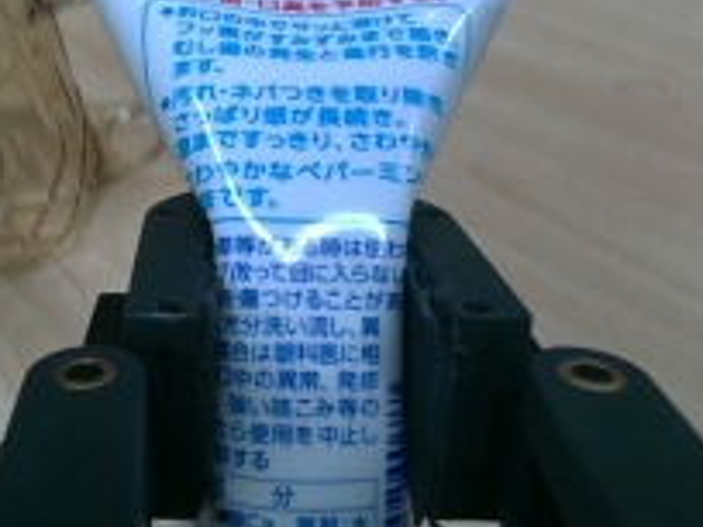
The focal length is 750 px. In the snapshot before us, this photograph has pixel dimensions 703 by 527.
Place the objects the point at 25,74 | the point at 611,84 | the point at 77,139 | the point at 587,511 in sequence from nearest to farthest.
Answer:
the point at 587,511
the point at 25,74
the point at 77,139
the point at 611,84

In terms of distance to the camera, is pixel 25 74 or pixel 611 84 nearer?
pixel 25 74

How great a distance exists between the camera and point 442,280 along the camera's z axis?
0.082 meters

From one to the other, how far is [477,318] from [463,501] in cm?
2.0

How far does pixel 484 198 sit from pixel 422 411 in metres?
0.170

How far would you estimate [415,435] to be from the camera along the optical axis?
0.278 ft

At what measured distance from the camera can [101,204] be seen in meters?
0.238

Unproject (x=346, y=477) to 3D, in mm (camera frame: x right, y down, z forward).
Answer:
(-1, 23, 83)

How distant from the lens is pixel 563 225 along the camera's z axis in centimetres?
24.3

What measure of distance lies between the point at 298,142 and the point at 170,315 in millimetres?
28

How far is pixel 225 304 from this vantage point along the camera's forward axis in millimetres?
85

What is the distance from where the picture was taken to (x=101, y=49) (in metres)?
0.265

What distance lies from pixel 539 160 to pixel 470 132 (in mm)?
23

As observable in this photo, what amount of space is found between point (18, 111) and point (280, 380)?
12.9cm

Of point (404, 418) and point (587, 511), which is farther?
point (404, 418)

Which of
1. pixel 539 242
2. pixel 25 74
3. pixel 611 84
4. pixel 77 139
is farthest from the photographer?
pixel 611 84

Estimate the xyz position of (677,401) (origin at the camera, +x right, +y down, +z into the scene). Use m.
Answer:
(0.085, 0.036, 0.220)

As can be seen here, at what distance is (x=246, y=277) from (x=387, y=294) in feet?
0.053

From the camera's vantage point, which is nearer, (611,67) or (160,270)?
(160,270)

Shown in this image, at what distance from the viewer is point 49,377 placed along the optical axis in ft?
0.218

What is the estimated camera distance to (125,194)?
0.240 m

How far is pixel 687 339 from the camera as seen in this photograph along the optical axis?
0.228 meters

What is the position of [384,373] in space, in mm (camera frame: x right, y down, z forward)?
(3, 12, 87)
